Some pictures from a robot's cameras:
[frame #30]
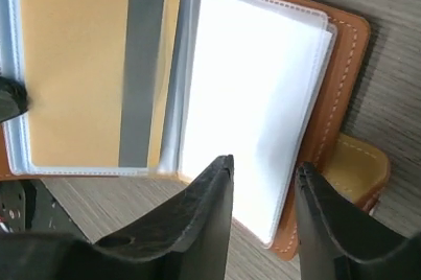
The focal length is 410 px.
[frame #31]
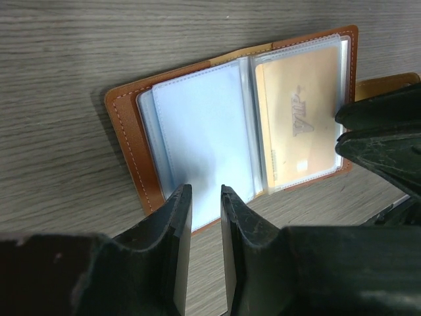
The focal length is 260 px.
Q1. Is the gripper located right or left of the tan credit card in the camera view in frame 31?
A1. left

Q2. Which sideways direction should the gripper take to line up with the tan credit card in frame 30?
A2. left

